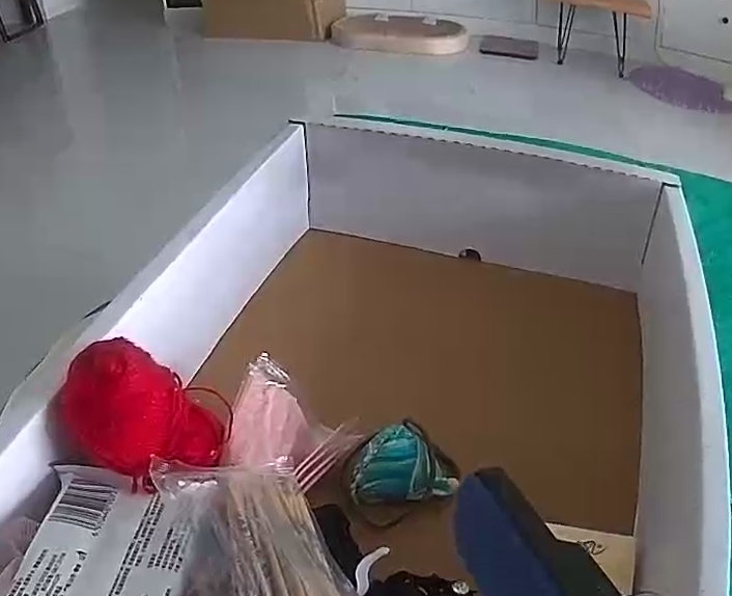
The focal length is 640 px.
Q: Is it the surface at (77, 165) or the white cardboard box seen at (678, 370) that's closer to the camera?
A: I'd say the white cardboard box seen at (678, 370).
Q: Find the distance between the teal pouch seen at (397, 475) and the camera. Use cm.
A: I'd say 33.3 centimetres.
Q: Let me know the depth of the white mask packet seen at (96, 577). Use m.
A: Depth: 0.231 metres.
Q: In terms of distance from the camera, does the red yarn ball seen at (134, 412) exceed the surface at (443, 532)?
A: no
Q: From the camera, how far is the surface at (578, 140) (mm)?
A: 1939 millimetres, roughly.
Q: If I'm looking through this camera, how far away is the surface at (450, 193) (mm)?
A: Estimated at 485 millimetres.
